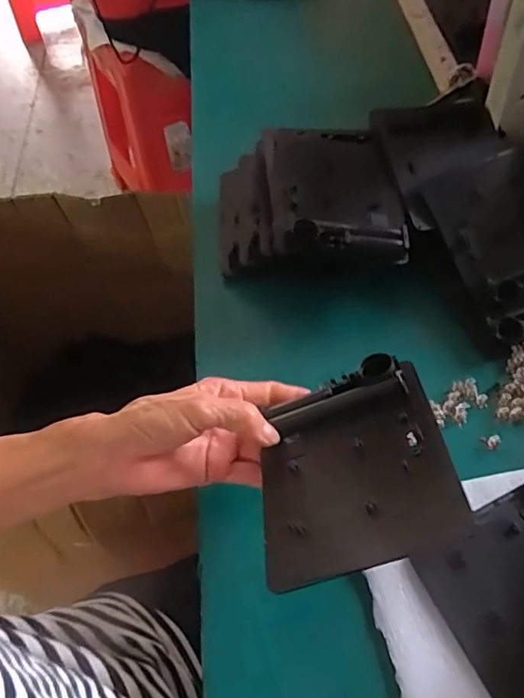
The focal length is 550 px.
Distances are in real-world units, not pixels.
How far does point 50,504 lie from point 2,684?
0.11 metres

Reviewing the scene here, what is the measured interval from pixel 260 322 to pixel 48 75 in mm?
1995

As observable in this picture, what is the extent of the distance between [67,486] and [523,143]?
0.51 metres

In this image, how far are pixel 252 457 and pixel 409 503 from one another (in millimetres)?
123

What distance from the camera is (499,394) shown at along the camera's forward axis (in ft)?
1.39

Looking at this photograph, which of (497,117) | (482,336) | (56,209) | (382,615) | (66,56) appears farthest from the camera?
(66,56)

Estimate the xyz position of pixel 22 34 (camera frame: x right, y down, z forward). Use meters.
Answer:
(-0.956, -1.264, 2.245)

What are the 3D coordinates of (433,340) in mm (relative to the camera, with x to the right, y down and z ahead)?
(145, -7, 455)

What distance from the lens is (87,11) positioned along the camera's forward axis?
126.8 cm

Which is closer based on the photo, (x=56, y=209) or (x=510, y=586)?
(x=510, y=586)

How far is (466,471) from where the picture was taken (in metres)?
0.40

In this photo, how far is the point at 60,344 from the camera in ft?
3.51

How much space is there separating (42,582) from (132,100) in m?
1.25

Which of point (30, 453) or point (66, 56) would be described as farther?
point (66, 56)

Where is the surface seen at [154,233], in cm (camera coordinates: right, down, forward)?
(-16.8, -18.3, 87.5)

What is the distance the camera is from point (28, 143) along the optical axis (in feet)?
6.09

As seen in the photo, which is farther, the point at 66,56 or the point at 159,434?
the point at 66,56

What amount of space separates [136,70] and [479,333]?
119.2cm

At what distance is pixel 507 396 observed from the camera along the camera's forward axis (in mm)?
422

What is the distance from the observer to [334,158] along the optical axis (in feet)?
1.65

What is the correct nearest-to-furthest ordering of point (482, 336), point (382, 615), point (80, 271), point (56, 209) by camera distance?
point (382, 615)
point (482, 336)
point (56, 209)
point (80, 271)

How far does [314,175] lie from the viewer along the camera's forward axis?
489 millimetres

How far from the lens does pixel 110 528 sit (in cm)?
61.3
